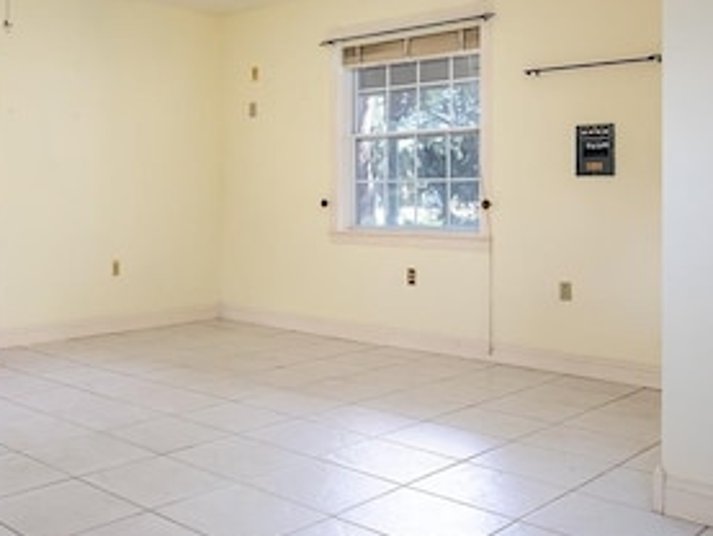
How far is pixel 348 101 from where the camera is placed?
20.9 feet

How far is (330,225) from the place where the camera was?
6.44 m

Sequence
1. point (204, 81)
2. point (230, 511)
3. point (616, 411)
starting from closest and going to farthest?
point (230, 511) → point (616, 411) → point (204, 81)

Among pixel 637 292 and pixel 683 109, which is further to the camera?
pixel 637 292

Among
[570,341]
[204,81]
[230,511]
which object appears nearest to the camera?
[230,511]

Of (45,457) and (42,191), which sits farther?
(42,191)

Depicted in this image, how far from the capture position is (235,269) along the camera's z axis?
23.2 feet

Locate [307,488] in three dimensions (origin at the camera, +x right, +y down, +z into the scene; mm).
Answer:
(-207, 820, 3203)

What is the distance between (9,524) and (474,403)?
2.66 m

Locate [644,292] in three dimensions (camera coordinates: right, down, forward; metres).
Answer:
(1.59, 0.11, 5.21)

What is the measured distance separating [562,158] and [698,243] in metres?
2.44

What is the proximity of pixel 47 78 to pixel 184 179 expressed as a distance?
5.07 ft

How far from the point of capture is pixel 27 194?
18.3 feet

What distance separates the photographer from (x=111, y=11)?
602 centimetres

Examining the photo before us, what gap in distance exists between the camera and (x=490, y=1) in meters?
5.55

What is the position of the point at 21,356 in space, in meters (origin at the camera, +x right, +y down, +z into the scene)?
(-2.26, 0.62, 5.25)

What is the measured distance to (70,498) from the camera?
291cm

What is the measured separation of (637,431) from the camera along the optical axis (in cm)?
426

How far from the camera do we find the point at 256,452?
358 centimetres

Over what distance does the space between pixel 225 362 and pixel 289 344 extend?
819 mm

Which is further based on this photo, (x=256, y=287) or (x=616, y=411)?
(x=256, y=287)

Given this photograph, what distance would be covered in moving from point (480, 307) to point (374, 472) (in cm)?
254

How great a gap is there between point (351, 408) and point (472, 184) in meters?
2.13
